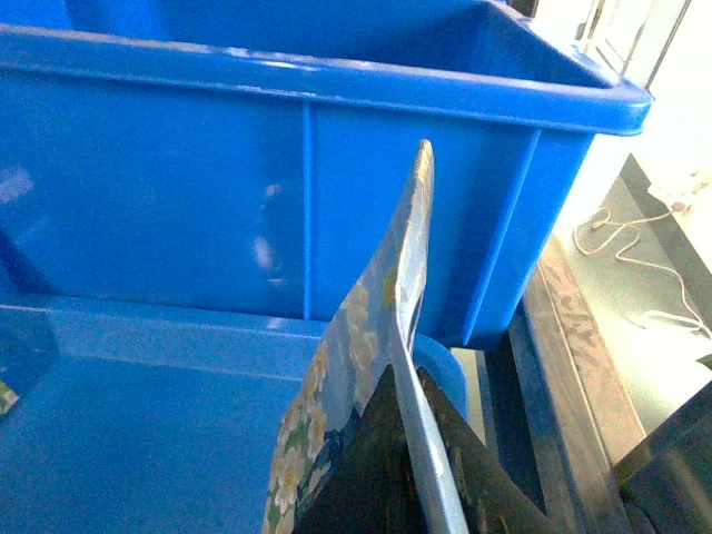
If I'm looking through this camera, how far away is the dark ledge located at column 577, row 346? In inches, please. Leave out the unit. 10.9
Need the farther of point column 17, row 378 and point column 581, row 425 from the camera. point column 17, row 378
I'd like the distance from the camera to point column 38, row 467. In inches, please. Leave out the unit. 8.9
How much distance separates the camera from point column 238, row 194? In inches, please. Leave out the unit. 8.6
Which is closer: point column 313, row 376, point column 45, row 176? point column 313, row 376
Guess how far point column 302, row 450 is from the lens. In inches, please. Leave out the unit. 6.0
